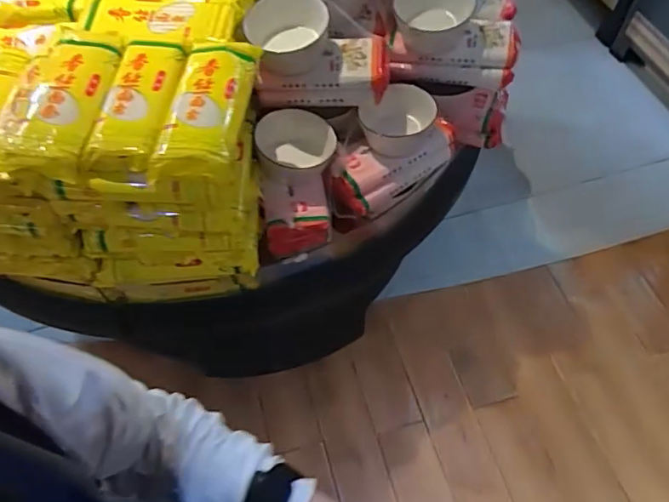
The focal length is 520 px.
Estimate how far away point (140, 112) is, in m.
0.747
